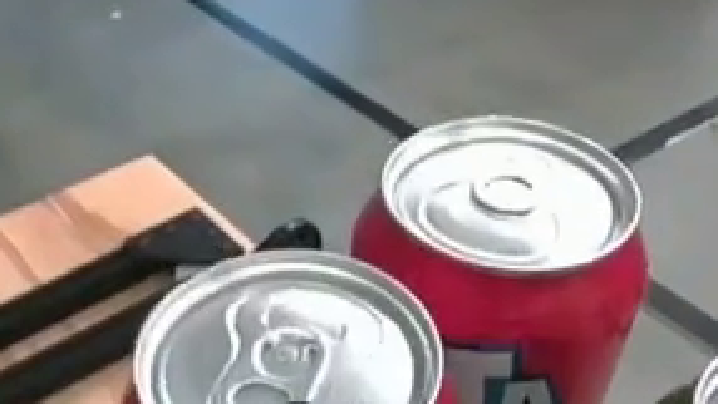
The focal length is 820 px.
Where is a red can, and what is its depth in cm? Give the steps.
Position in the image: (498, 224)
Edges: (352, 247), (619, 350)
Size in pixels = √((619 − 352)² + (350 − 247)²) = 286 px
Real size ≈ 6.1 cm
Depth = focal length × real size / size in pixels = 820 × 6.1 / 286 = 17.5 cm
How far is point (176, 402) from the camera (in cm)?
13.6
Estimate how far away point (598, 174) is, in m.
0.18
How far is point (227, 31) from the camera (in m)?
2.62
